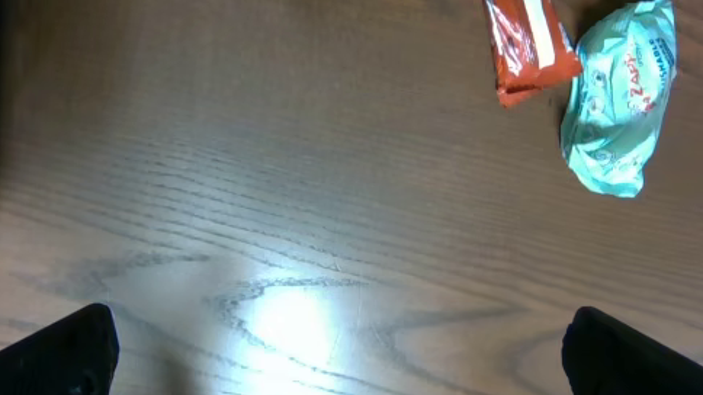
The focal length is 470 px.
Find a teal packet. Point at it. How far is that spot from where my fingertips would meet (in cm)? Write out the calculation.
Where the fingertips would meet: pixel (332, 333), depth ≈ 9.5 cm
Teal packet: pixel (619, 98), depth ≈ 27.5 cm
Ahead = object depth − fingertip depth = 27.5 − 9.5 = 18.0 cm
Right of the fingertips ≈ 16.7 cm
Down from the fingertips ≈ -7.4 cm
Distance = √(ahead² + right² + down²) = √(18.0² + 16.7² + (-7.4)²) = 25.6 cm
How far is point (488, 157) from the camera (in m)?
0.31
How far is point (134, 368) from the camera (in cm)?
32.9
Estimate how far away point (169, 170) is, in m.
0.30
